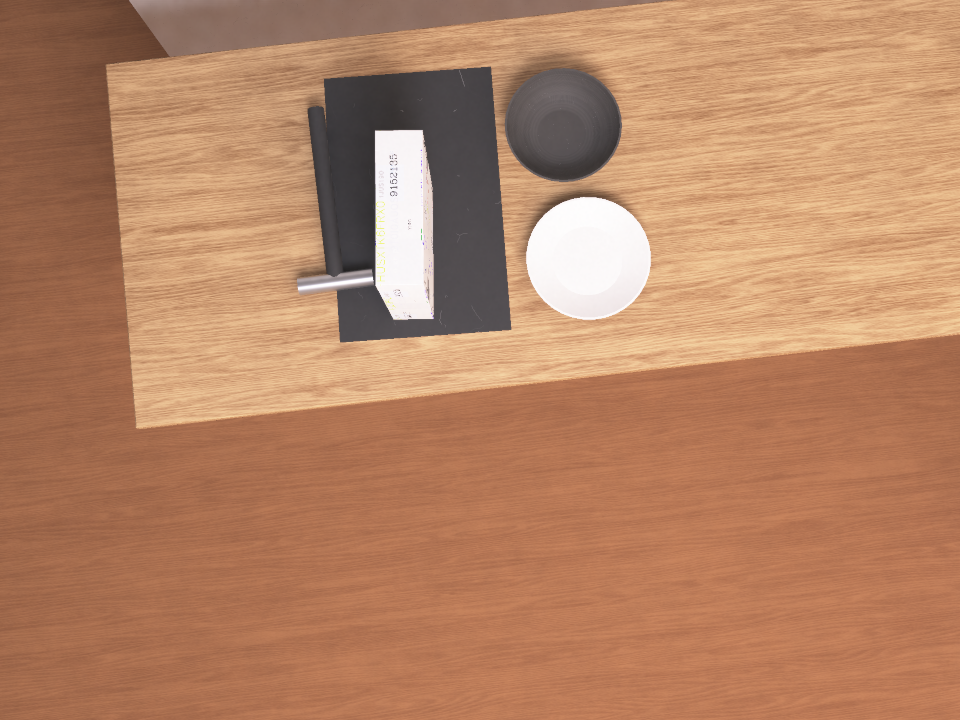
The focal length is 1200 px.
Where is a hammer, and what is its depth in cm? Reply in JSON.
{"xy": [328, 220], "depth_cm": 175.8}
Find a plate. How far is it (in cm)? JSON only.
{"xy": [588, 258], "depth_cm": 177.3}
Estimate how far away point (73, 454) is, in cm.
258.2
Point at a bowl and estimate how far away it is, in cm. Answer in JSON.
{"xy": [563, 125], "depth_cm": 179.6}
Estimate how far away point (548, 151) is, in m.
1.792
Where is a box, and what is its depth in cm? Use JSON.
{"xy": [404, 224], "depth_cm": 148.5}
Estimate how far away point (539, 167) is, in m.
1.775
